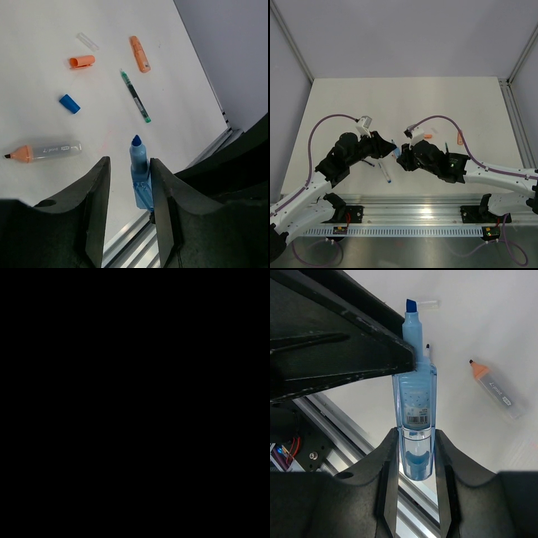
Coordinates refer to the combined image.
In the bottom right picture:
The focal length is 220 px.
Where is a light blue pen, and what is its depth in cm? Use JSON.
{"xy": [415, 390], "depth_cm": 12.6}
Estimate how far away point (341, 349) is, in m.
0.10
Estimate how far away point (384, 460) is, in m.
0.09
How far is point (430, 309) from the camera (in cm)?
34.4
